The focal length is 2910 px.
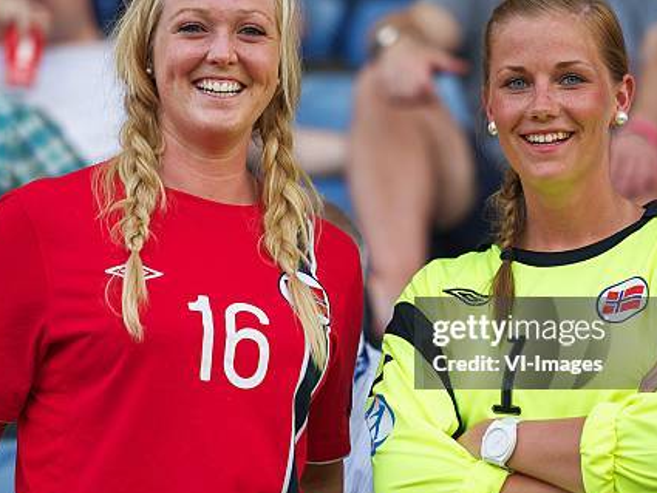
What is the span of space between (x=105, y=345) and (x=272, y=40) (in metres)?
0.62

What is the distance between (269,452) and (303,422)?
176 mm

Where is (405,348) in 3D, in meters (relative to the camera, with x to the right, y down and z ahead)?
(0.11, 0.15, 4.20)

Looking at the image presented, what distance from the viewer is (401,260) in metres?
8.25

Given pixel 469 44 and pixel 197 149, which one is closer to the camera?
pixel 197 149

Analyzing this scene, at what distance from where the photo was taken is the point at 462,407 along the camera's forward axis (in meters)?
4.10

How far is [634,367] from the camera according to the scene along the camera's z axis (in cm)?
399

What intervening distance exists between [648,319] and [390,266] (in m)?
4.22

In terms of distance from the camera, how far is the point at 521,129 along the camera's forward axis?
4187 mm

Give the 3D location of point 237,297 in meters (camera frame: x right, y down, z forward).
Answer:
(-0.12, 0.07, 3.97)

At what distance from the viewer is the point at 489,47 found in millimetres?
4358

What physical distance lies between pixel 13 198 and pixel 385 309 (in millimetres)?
4041

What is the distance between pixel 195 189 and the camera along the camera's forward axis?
164 inches

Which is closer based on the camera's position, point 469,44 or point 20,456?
point 20,456

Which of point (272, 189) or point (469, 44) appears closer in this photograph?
point (272, 189)

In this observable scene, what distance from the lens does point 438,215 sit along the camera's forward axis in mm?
8476

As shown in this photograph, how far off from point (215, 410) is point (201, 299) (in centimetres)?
16

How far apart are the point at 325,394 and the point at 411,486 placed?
339 millimetres

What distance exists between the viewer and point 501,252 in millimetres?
4301

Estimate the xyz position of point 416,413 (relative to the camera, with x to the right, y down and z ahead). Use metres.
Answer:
(0.12, 0.23, 4.09)

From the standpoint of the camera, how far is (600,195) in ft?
13.8
